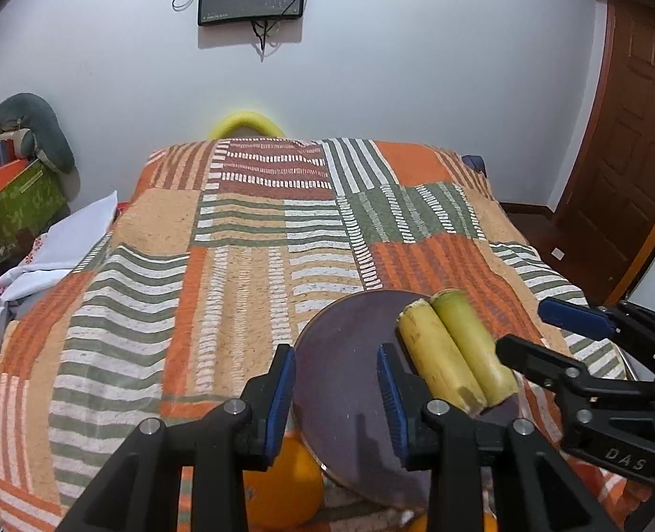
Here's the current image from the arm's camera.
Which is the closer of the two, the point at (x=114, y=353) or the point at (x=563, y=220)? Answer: the point at (x=114, y=353)
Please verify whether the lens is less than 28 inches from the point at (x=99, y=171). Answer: no
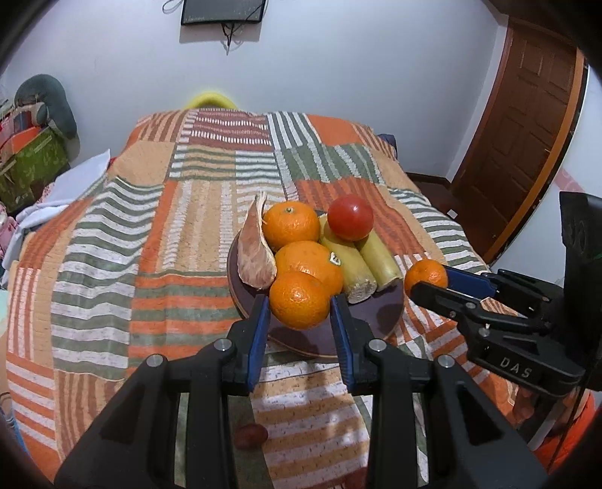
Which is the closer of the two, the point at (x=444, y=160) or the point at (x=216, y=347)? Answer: the point at (x=216, y=347)
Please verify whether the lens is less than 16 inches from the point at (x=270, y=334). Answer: yes
